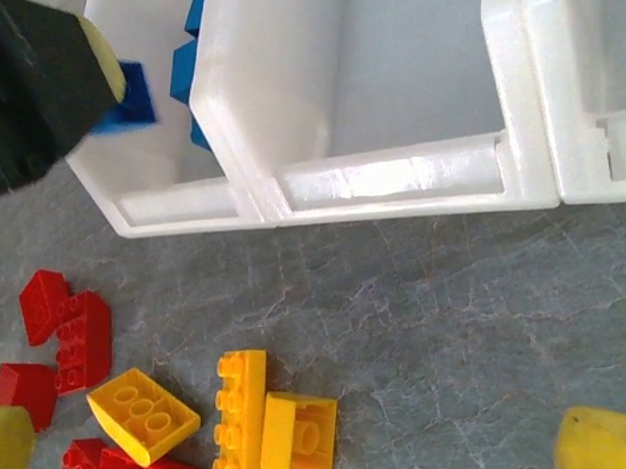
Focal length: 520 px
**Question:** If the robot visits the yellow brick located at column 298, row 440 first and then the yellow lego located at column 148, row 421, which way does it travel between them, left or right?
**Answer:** Left.

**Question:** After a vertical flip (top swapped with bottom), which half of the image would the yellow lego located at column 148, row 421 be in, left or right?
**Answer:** Left.

